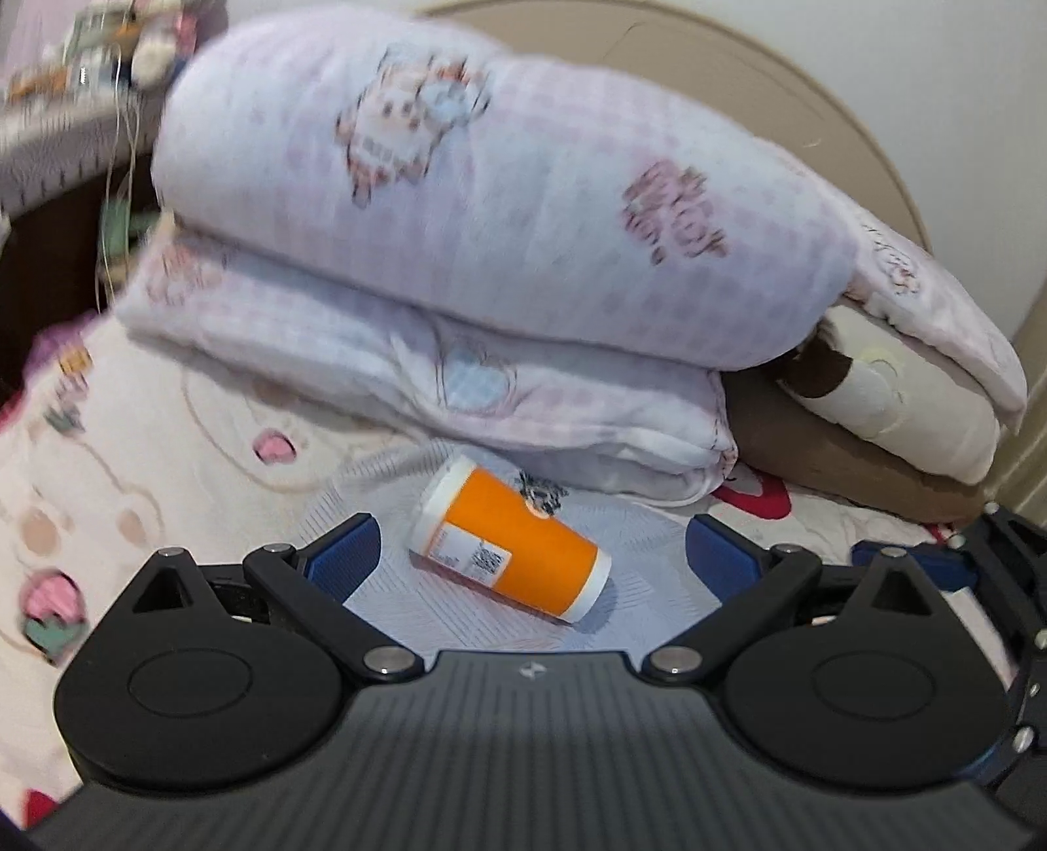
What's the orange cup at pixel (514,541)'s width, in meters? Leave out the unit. 0.067
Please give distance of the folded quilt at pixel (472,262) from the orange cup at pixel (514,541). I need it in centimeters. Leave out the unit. 19.8
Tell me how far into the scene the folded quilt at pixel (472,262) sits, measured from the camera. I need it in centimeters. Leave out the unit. 34.4
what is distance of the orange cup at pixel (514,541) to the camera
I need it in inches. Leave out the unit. 12.3
